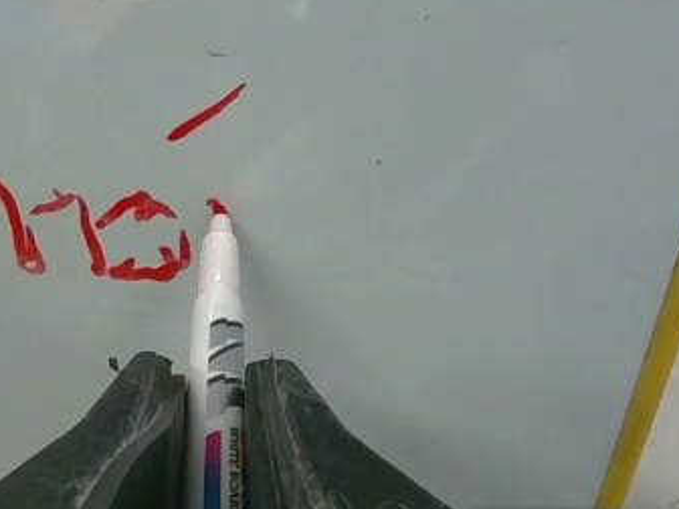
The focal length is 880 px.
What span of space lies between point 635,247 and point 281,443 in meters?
0.118

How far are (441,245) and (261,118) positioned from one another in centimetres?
4.9

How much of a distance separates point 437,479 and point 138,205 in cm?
10.6

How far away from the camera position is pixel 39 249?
0.210m

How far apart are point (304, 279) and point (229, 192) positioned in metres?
0.028

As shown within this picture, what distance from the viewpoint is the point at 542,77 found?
0.175 m

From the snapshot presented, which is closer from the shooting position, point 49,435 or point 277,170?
point 277,170

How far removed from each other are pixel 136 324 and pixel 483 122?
0.099 m

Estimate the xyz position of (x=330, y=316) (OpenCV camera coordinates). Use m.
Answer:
(-0.003, 0.015, 0.211)

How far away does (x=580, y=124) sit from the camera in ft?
0.587

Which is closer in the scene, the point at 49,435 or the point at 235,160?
the point at 235,160

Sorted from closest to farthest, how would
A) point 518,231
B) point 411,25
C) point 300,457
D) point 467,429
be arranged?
1. point 300,457
2. point 411,25
3. point 518,231
4. point 467,429

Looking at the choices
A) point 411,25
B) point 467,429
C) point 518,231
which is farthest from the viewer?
point 467,429

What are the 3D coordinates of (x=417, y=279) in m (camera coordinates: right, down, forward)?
(0.017, 0.006, 0.204)

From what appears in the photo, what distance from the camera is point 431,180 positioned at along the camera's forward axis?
0.190 metres

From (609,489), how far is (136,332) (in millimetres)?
125

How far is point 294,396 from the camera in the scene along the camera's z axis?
0.115 meters

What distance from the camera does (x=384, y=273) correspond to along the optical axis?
0.204 metres

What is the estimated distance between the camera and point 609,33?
6.65 inches

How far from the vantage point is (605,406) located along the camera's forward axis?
0.215 m

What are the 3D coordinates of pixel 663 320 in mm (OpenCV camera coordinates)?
(70, 14, 200)

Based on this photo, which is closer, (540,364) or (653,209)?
(653,209)

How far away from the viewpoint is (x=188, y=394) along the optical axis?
13.9 centimetres
